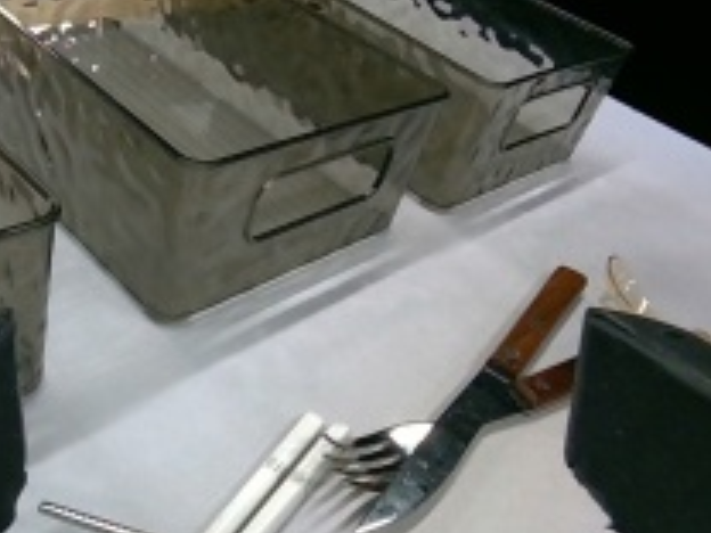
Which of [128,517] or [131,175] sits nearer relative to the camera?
[128,517]

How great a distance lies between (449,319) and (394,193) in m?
0.066

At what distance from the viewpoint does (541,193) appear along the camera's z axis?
464mm

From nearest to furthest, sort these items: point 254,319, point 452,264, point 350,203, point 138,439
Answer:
point 138,439, point 254,319, point 350,203, point 452,264

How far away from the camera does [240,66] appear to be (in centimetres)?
42.7

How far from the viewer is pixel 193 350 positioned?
0.282m

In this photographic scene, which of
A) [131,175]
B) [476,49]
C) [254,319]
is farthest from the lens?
[476,49]

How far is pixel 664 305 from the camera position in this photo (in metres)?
0.406

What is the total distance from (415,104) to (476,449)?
0.471 ft

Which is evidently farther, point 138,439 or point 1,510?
point 138,439

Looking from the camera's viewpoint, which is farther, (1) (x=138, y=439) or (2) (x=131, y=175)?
(2) (x=131, y=175)

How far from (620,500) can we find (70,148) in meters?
0.254

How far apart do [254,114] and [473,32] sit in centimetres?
18.7

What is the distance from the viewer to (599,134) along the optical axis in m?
0.560

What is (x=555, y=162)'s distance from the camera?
496 mm

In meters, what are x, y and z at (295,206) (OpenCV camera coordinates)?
(-0.031, -0.030, 0.375)

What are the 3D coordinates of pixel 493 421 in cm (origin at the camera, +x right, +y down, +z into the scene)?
(5.2, 6.0, 29.4)

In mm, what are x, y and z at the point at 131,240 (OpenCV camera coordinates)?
(-87, -10, 278)

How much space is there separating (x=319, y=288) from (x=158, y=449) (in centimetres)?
11.6

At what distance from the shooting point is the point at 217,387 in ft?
0.887

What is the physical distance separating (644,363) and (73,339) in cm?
22.6

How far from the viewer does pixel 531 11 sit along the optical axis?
0.507 m

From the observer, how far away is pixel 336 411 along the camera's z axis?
0.280 meters
